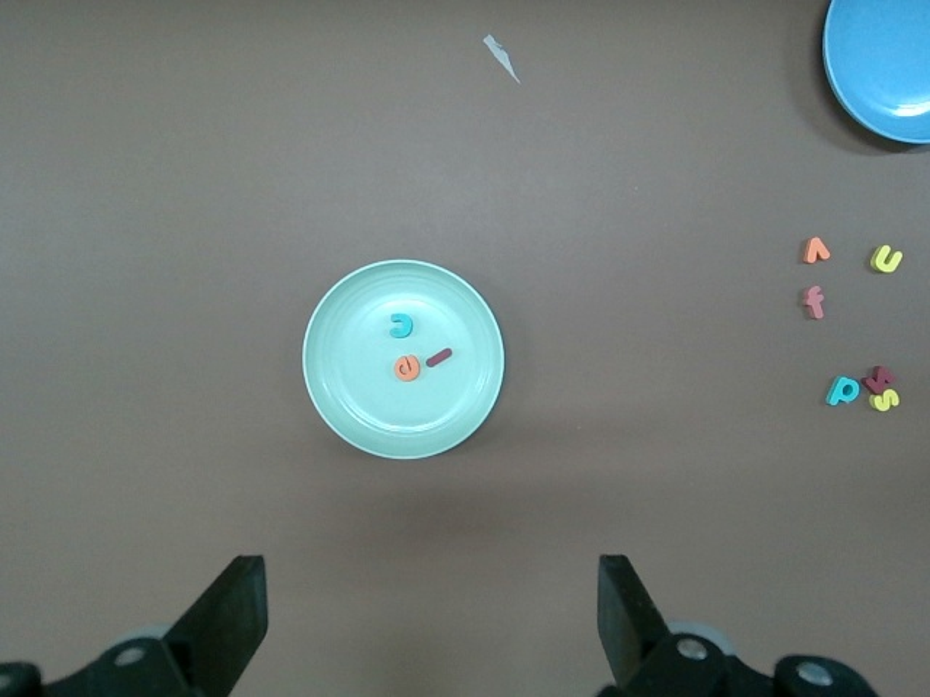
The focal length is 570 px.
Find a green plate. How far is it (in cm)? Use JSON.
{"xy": [349, 414], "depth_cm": 56.9}
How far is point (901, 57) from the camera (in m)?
0.541
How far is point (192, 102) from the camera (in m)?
0.550
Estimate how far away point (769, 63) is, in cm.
54.8
